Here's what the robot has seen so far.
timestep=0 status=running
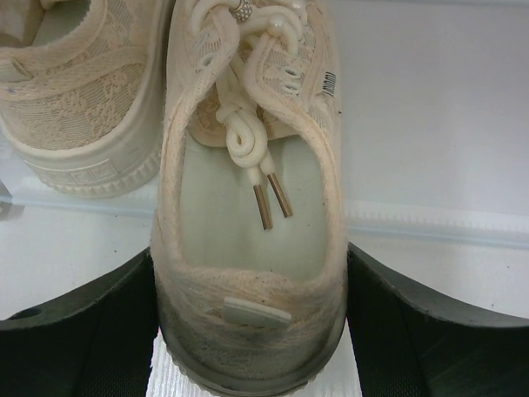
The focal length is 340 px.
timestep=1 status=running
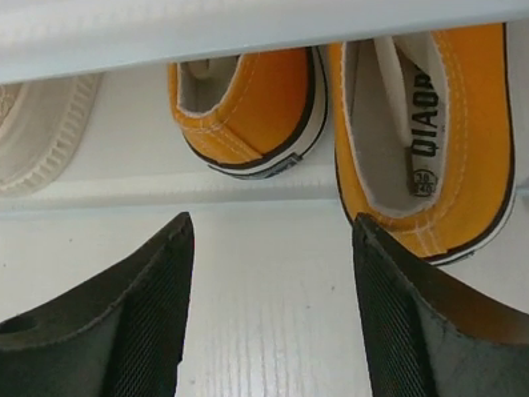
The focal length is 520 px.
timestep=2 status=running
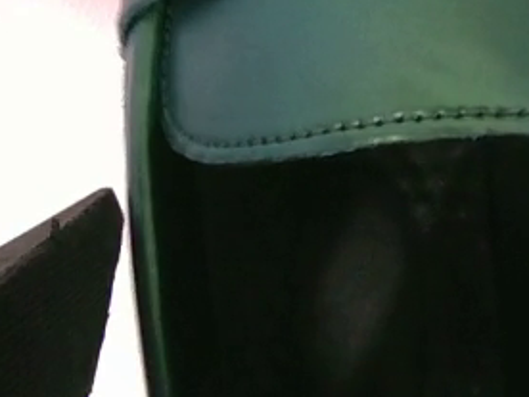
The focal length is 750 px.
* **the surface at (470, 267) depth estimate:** 14.9 cm
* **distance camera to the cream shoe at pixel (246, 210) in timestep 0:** 15.2 cm
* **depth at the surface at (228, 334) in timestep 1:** 24.5 cm
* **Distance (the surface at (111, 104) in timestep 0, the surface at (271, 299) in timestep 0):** 11.4 cm
